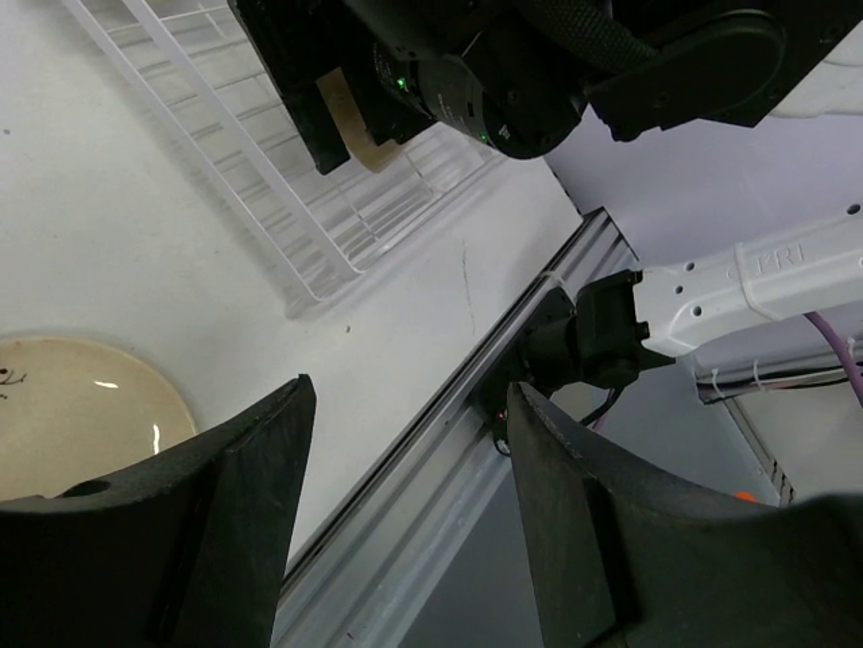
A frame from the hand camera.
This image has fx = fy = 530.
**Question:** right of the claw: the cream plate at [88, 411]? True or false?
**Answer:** false

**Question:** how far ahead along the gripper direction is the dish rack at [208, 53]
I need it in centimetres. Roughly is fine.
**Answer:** 35 cm

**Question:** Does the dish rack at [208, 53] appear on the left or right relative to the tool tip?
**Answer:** left

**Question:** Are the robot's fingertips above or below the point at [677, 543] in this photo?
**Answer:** above

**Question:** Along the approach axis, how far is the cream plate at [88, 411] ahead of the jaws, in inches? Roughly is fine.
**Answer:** 3 in

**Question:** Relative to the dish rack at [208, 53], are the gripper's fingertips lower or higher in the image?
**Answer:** lower

